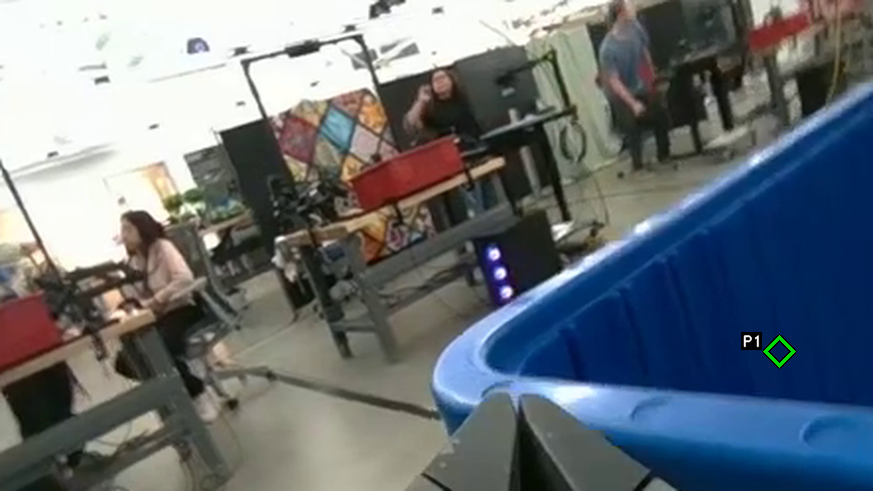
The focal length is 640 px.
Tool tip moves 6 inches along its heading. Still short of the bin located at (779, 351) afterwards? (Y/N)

Y

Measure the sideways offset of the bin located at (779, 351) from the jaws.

Right 5.6 inches

